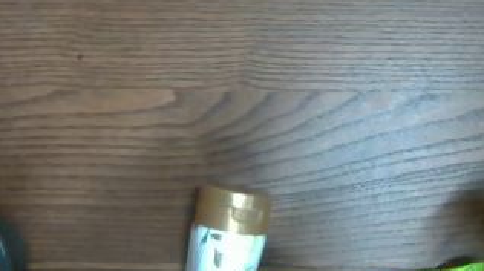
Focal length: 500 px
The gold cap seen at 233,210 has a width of 2.7 cm.
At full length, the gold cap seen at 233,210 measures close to 4.6 cm.
